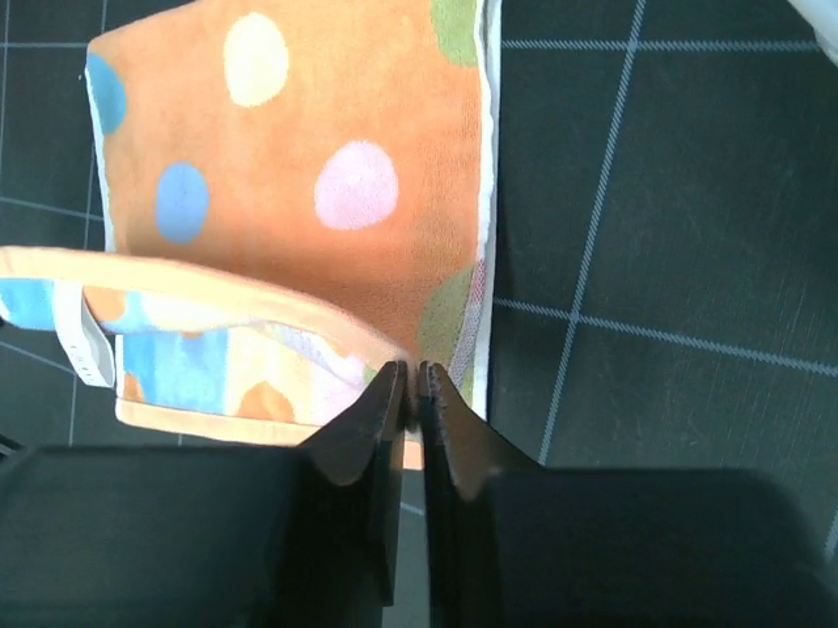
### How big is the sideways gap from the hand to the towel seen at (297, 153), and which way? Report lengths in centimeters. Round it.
6 centimetres left

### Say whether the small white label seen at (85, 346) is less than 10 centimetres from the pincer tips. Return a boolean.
False

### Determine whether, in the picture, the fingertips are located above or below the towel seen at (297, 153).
Below

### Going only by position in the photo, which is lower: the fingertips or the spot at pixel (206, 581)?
The spot at pixel (206, 581)

